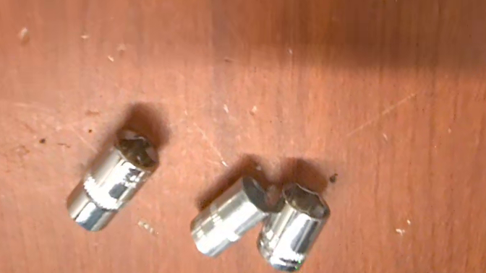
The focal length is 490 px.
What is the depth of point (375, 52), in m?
0.145
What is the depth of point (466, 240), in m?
0.165
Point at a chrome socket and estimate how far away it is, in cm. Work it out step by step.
Position in the image: (124, 166)
Edge pixels: (92, 163), (130, 198)
Apparent size = √((130 − 92)² + (198 − 163)²) = 52 px
True size ≈ 1.5 cm
Distance = focal length × true size ÷ apparent size = 490 × 1.5 ÷ 52 = 14.1 cm
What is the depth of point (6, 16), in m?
0.148
